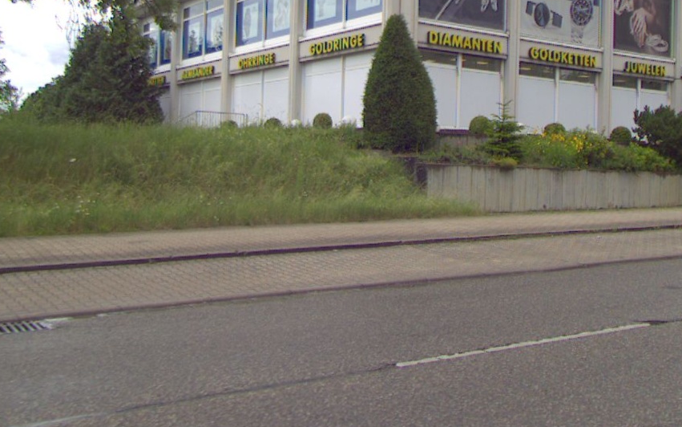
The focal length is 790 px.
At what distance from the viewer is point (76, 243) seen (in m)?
11.3

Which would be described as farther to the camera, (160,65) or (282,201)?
(160,65)

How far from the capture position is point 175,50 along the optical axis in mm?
41495

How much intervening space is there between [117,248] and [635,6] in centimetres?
2847

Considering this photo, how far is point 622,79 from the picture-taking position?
1417 inches

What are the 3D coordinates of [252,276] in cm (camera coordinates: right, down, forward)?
(-108, 73, 966)

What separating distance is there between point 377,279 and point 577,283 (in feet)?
7.86

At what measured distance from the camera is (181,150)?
18129 millimetres

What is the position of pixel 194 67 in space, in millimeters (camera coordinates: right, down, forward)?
(-7354, -7054, 38892)

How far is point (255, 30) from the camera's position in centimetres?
3474

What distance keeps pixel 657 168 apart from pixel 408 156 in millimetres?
9634

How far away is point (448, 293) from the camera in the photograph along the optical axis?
29.4ft

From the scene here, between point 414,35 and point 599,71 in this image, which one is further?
point 599,71

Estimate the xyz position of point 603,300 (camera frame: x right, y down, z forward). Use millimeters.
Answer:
(2755, 867, 8508)

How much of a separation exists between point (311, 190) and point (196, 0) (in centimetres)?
2563

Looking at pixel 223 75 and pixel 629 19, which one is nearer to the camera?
pixel 629 19

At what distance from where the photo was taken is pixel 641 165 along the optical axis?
2479cm

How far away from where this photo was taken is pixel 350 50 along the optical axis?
93.3 ft

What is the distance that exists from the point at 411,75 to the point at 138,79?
22549 mm

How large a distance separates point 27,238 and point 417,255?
5794 millimetres

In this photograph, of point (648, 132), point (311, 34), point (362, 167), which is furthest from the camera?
point (311, 34)

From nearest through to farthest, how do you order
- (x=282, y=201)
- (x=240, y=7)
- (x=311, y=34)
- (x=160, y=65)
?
(x=282, y=201) → (x=311, y=34) → (x=240, y=7) → (x=160, y=65)

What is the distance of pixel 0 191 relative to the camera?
13085 mm
